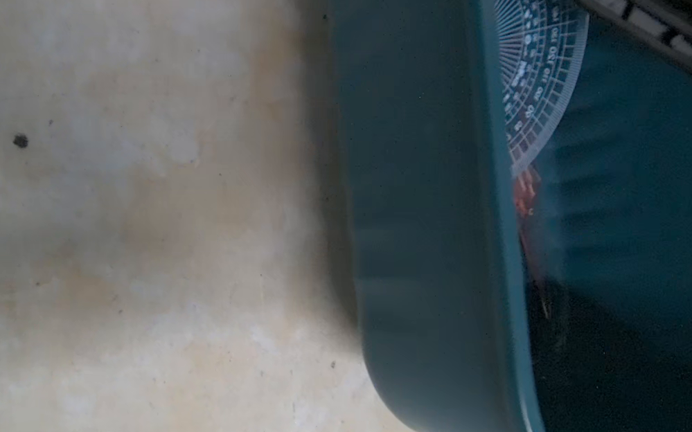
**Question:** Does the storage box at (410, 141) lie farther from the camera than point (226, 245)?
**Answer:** no

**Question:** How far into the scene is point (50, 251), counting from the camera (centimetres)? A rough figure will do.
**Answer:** ~14 cm

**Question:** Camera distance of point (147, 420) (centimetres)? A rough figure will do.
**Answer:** ~15 cm

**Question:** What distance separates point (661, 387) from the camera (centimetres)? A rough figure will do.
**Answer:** ~20 cm

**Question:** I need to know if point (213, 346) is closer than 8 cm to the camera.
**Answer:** no

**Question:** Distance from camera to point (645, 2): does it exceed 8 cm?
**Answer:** yes

